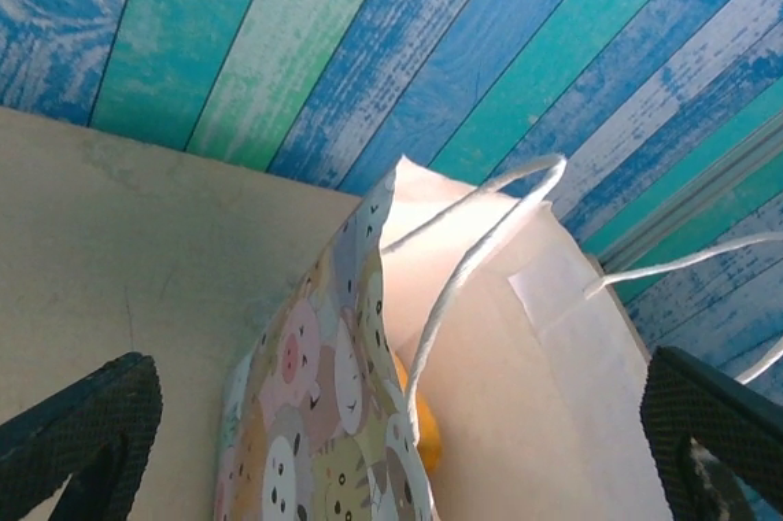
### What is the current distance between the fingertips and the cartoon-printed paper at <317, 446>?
171 millimetres

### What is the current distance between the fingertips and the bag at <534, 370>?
240 millimetres

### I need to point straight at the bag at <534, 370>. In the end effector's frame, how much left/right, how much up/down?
78 millimetres to the right, 161 millimetres down

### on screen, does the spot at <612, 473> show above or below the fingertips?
below

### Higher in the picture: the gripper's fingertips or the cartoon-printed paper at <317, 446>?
the gripper's fingertips

